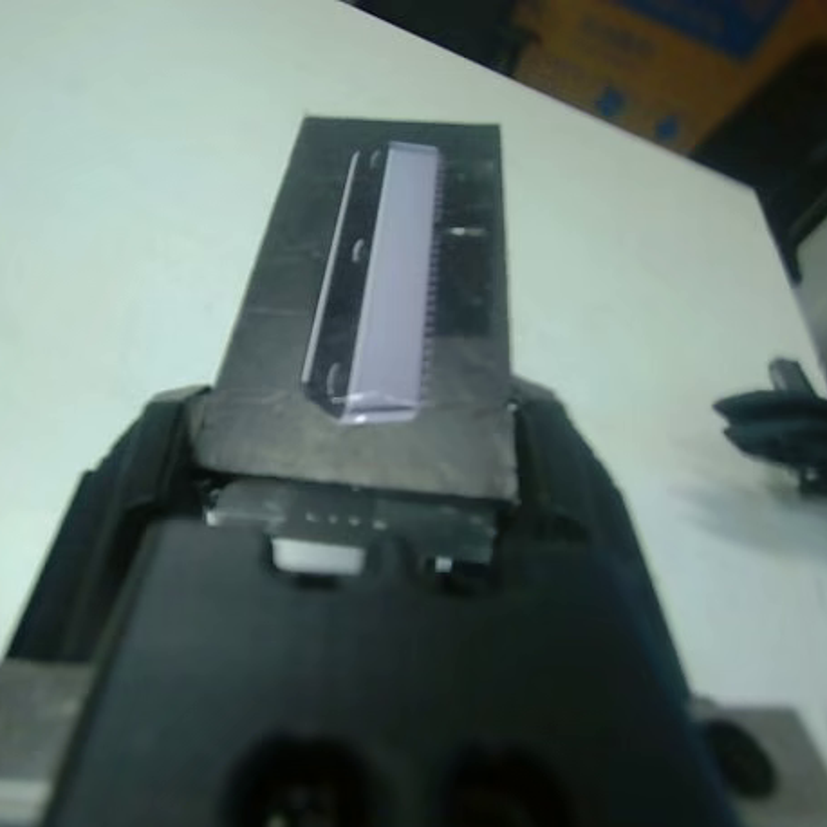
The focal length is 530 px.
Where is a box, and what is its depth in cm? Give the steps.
Location: (363, 378)
Edges: (245, 299), (507, 314)
Size in the image = √((507 − 245)² + (314 − 299)²) = 262 px
True size ≈ 5.2 cm
Distance = focal length × true size / size in the image = 530 × 5.2 / 262 = 10.5 cm
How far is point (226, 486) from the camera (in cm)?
9.0
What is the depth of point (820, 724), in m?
0.219
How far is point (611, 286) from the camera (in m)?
0.417
